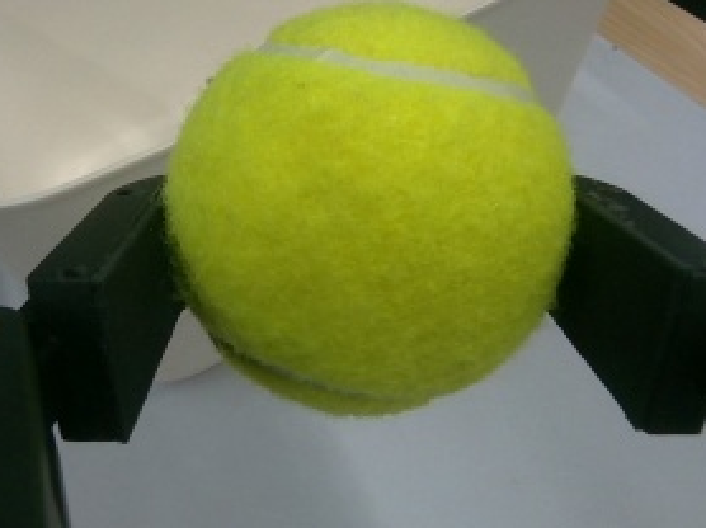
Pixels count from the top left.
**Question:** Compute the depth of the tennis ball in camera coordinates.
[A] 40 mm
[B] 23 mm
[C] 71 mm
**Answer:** C

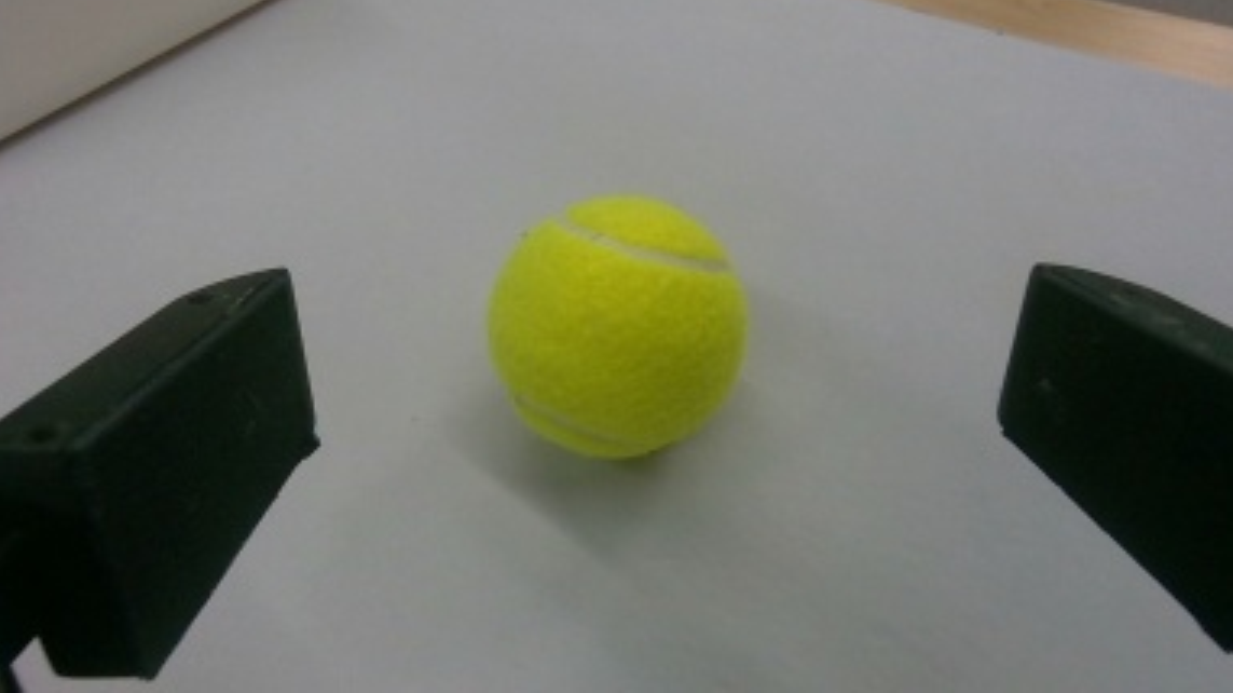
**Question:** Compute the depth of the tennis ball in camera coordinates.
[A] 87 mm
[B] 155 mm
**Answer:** B

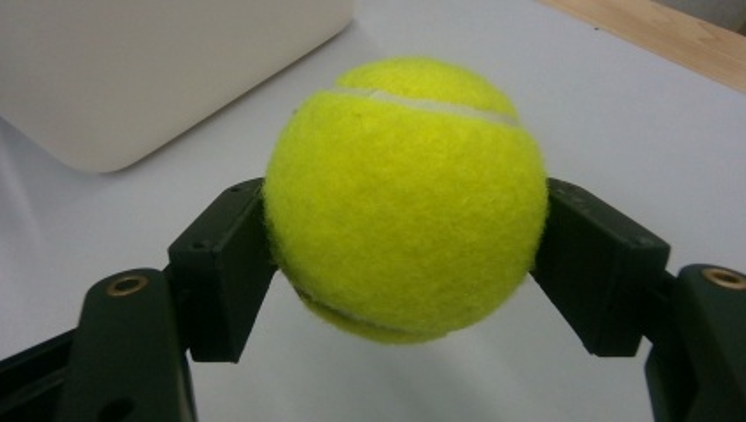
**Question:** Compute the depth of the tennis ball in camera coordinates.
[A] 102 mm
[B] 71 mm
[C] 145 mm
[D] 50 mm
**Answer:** B

